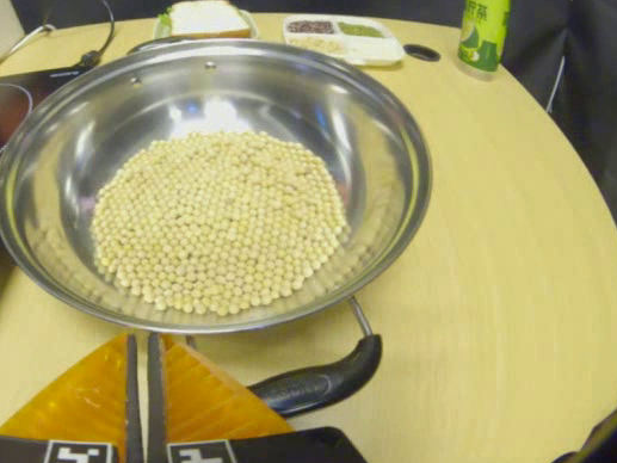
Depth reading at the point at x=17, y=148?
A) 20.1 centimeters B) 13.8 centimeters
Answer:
A
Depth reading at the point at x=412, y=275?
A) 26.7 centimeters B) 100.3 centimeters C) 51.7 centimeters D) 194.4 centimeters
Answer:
A
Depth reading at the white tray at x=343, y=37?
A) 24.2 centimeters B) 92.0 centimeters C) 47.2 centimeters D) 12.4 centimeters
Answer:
C
